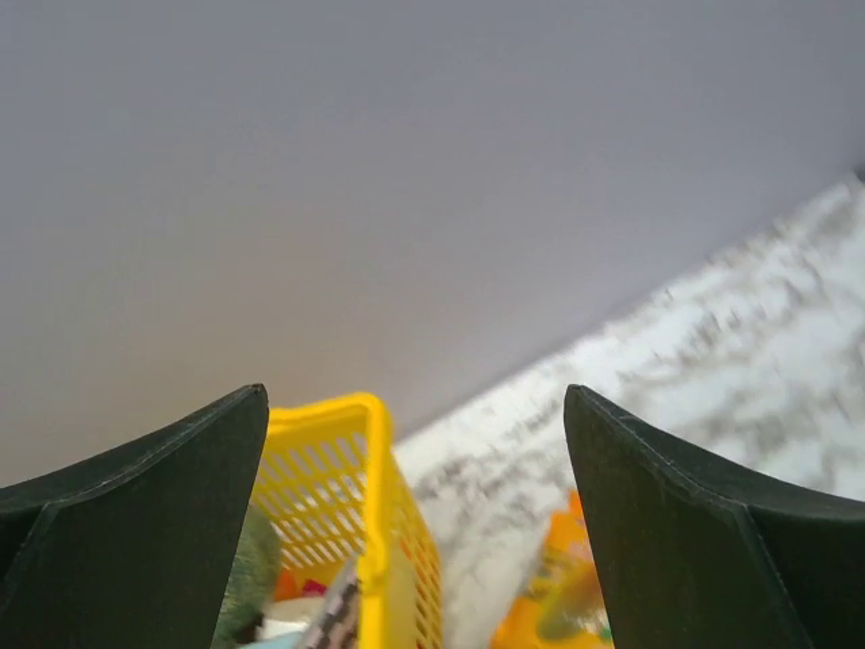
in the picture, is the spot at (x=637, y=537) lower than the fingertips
yes
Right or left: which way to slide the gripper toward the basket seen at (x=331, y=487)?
left
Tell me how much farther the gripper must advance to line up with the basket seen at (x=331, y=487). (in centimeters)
12.9 cm
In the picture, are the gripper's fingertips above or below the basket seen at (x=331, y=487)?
above
